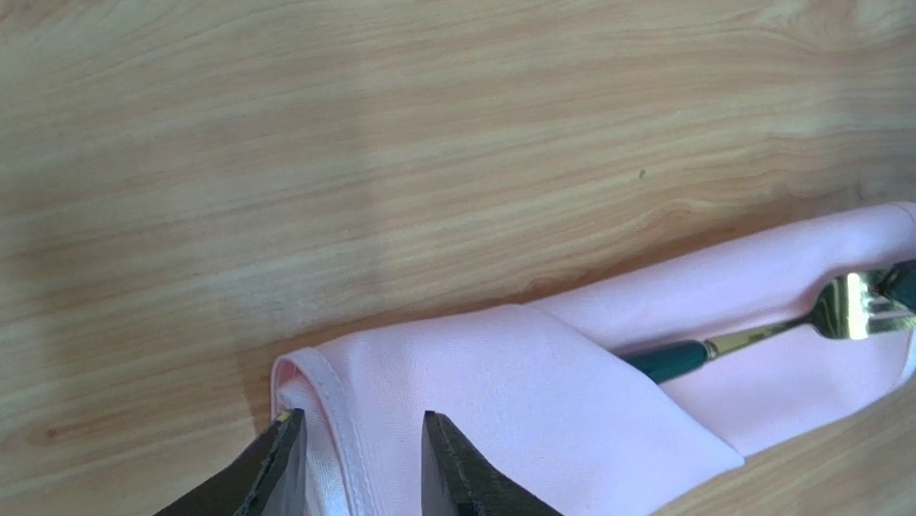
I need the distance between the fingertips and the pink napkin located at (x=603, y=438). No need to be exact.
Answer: 4in
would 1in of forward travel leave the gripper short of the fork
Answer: yes
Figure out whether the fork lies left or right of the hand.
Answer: right
